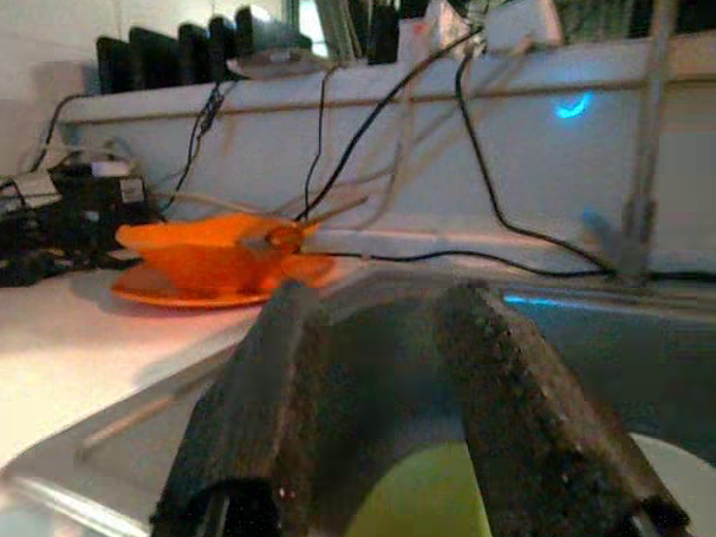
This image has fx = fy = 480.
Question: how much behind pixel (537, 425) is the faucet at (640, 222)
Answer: 37.2 centimetres

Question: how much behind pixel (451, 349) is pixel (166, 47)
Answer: 68.8 centimetres

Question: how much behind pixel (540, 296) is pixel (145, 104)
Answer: 24.7 centimetres

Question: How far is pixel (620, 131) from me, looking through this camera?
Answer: 45.4 centimetres

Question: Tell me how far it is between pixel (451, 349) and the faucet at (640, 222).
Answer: 42.3 centimetres

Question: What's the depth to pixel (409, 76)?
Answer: 50.9 centimetres

